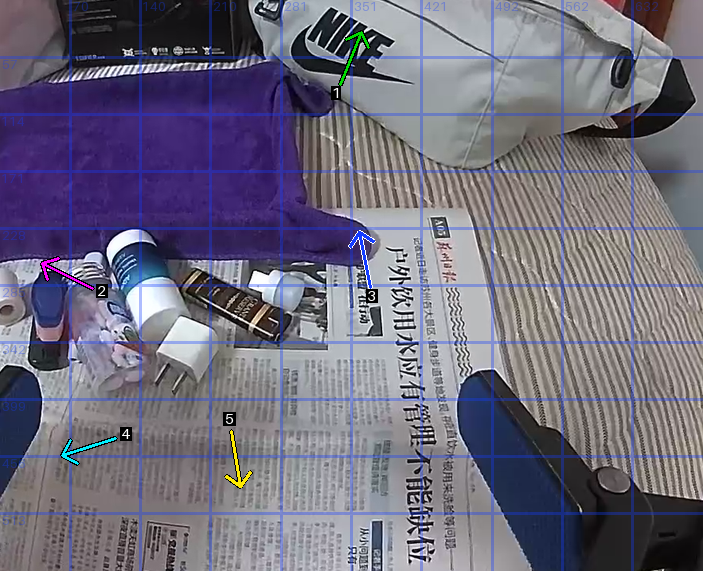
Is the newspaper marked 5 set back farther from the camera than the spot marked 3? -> no
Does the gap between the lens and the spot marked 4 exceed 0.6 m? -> no
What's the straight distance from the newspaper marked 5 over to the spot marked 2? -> about 0.23 m
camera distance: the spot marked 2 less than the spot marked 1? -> yes
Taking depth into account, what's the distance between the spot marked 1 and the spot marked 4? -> about 0.41 m
